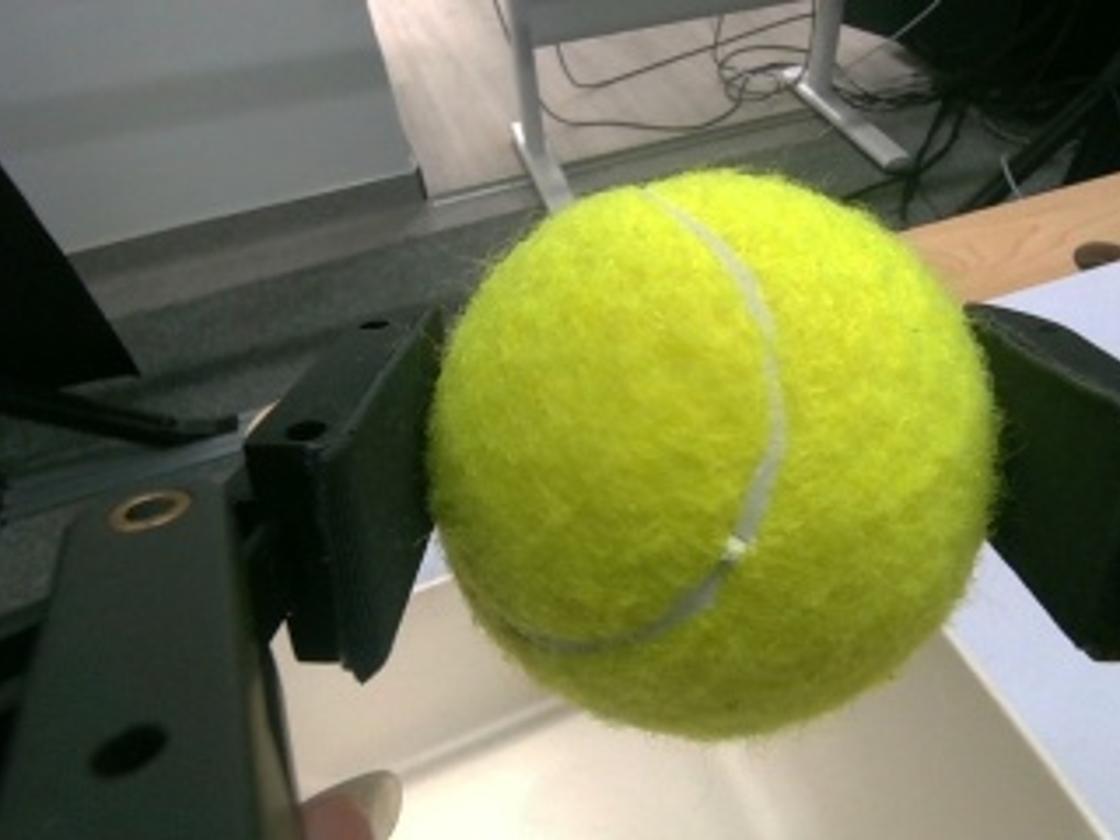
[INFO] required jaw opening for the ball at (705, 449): 6.9cm
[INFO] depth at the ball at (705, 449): 7.7cm
